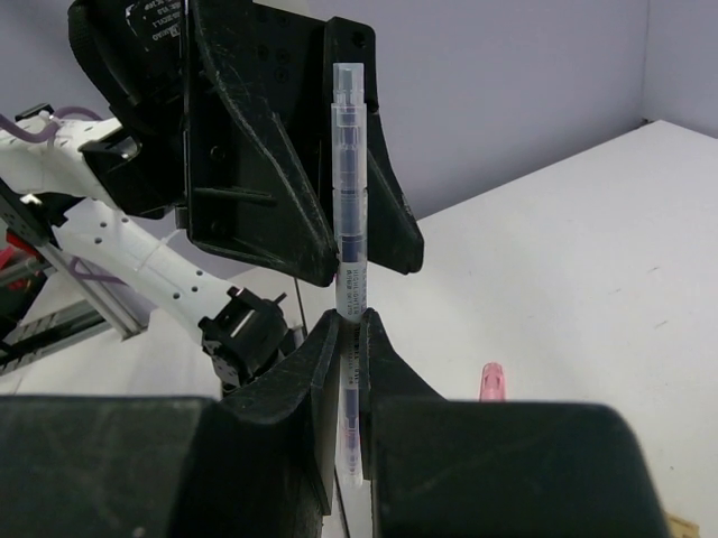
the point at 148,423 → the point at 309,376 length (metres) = 0.059
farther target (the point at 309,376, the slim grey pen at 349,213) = slim grey pen at 349,213
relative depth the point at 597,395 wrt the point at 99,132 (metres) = 0.096
